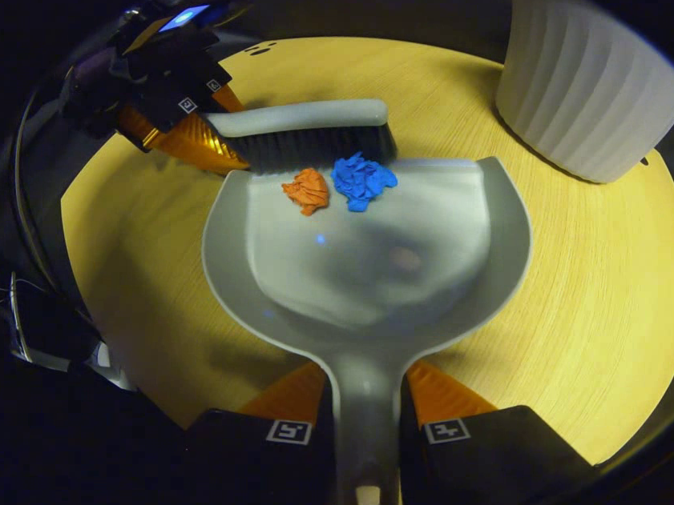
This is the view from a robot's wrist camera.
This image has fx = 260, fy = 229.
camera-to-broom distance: 0.154 metres.
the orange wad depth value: 0.173 metres.
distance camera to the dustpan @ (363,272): 0.157 metres.
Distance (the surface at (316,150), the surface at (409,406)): 0.179 metres.
